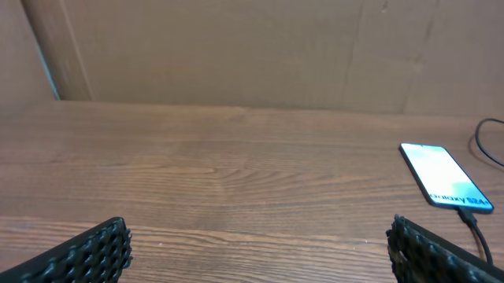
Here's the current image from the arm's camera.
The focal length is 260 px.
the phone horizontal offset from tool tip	278 mm right
